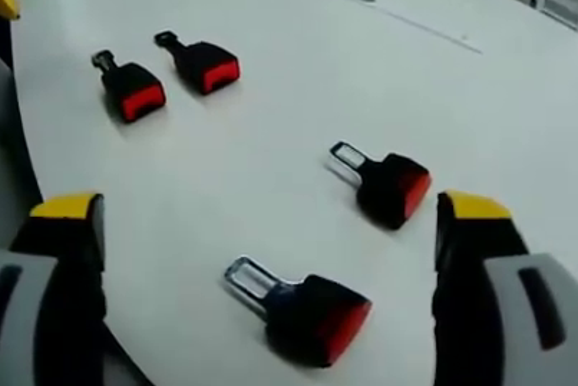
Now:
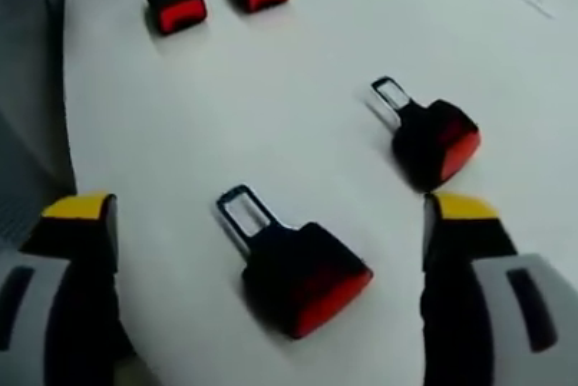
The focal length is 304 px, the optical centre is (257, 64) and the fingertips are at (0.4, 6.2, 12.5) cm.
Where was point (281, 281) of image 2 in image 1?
[302, 324]
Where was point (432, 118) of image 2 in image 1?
[387, 170]
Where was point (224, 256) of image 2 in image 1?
[242, 318]
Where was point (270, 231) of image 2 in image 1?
[277, 290]
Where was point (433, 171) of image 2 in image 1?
[397, 212]
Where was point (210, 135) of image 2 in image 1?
[197, 216]
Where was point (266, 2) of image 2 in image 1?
[219, 82]
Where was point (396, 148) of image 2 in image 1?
[360, 200]
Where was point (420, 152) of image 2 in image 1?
[383, 199]
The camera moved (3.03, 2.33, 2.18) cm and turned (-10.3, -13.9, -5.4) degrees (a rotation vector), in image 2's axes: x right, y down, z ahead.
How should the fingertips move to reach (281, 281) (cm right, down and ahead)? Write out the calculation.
Same point in image 1: (302, 324)
Lens distortion: large, but it mostly cancels out here
Corrected for the turn = (302, 324) rotated by (10.3, 13.9, 5.4) degrees = (350, 258)
Disparity in x = 350 - 281 = 69 px
Pixels from centre = 350 - 257 = 93 px
Depth = (focal length × move right - pixels from centre × move ahead) / disparity = (304 × 3.03 - 93 × 2.18) / 69 = (921.12 - 202.74) / 69 = 718.38 / 69 = 10.4 cm
Right of the camera ≈ 1.0 cm
Down from the camera ≈ 9.2 cm
From the fingertips = (right, down, depth) - fingertips = (1.0, 9.2, 10.4) - (0.4, 6.2, 12.5) = (0.6, 3.0, -2.1) cm
Between the fingers? no
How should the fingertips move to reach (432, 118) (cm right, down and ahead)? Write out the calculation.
Same point in image 1: (387, 170)
Lens distortion: too large to triangulate
Estimated depth ≈ 16.3 cm
Right of the camera ≈ 10.8 cm
Down from the camera ≈ 3.3 cm
From the fingertips = (right, down, depth) - fingertips = (10.8, 3.3, 16.3) - (0.4, 6.2, 12.5) = (10.4, -2.9, 3.8) cm
Between the fingers? no
